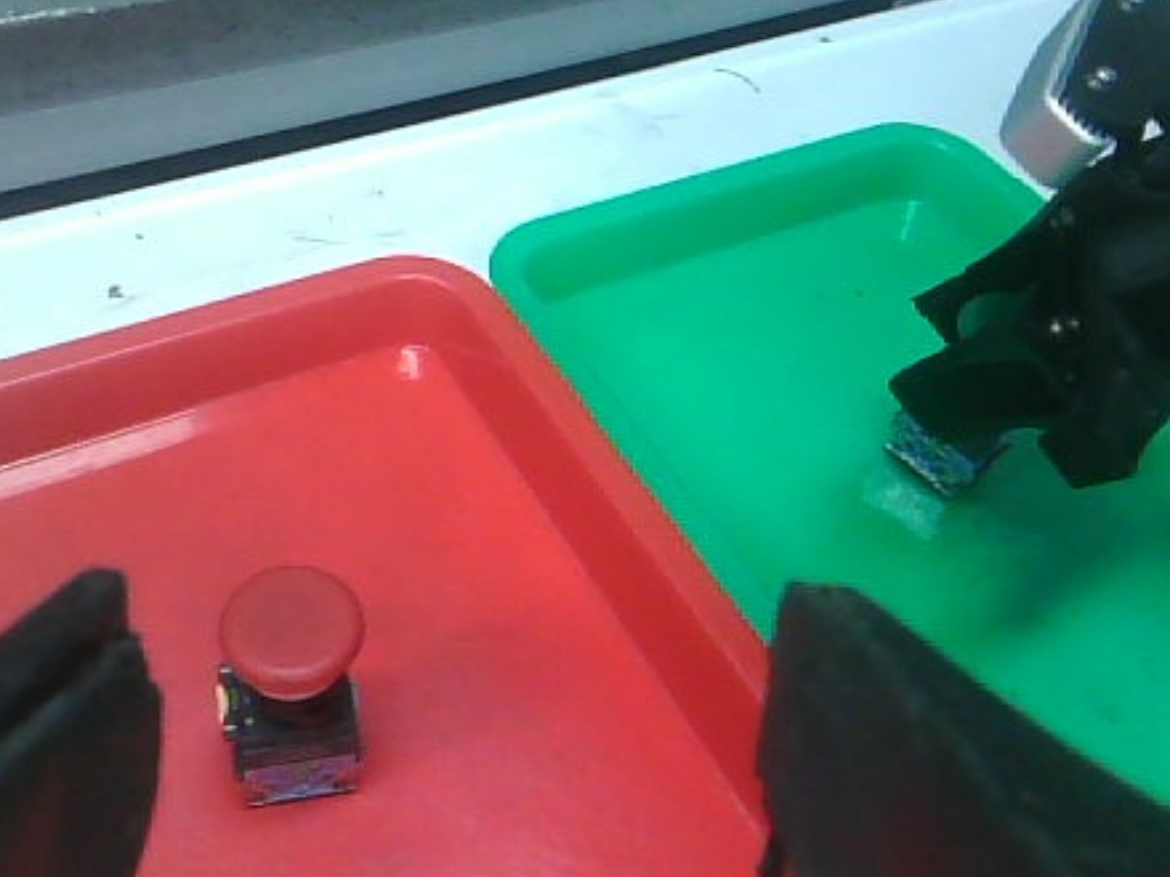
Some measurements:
Question: Would a small pan to the left move the red button near (291, 633) closer to the edge of the picture?
Answer: No.

Question: If this photo were mirrored left to right, would the red button near (291, 633) end up on the right half?
Answer: Yes.

